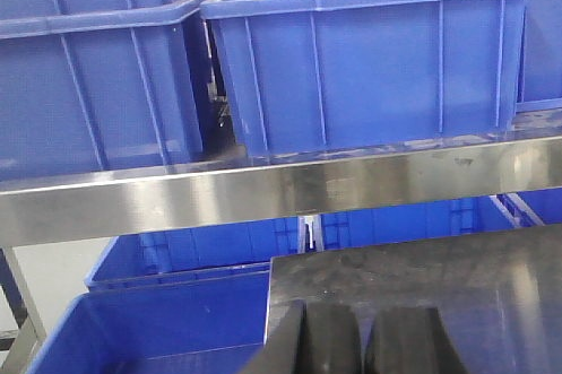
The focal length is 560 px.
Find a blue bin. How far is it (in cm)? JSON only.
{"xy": [330, 69], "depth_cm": 59.8}
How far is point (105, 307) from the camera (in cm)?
111.5
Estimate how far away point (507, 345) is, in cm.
45.0
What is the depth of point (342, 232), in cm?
123.5
